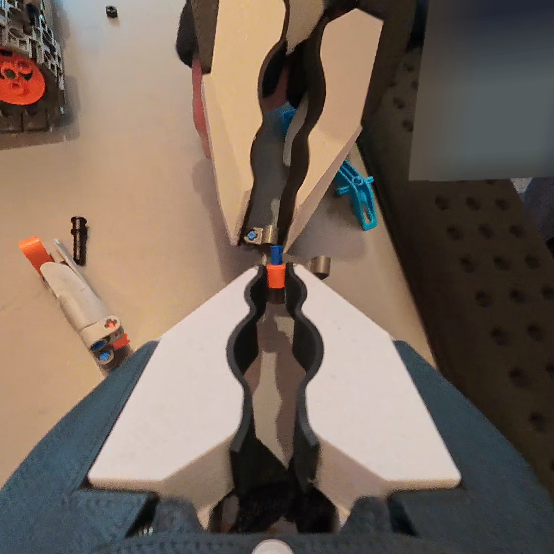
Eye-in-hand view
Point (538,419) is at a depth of 17.4 cm.
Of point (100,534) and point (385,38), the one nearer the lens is point (100,534).
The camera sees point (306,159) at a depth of 16.1 cm.
